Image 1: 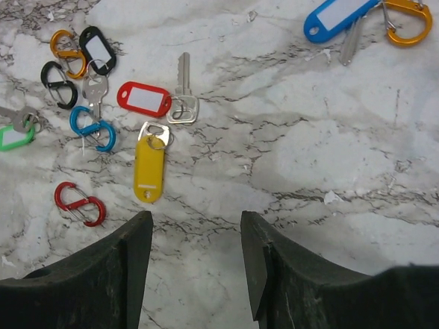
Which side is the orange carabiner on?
left
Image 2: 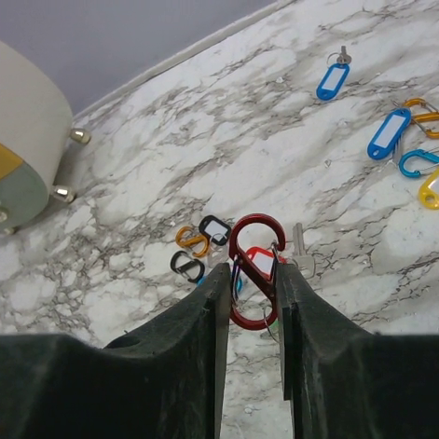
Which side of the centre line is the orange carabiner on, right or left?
right
